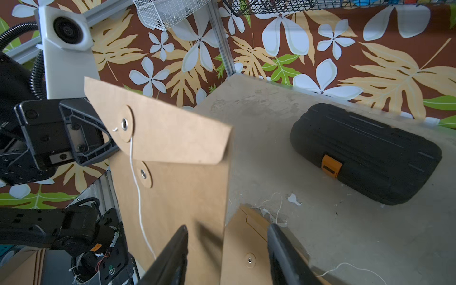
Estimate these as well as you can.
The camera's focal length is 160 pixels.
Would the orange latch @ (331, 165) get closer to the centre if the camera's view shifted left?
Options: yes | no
no
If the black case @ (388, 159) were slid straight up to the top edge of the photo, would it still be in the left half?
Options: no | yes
no
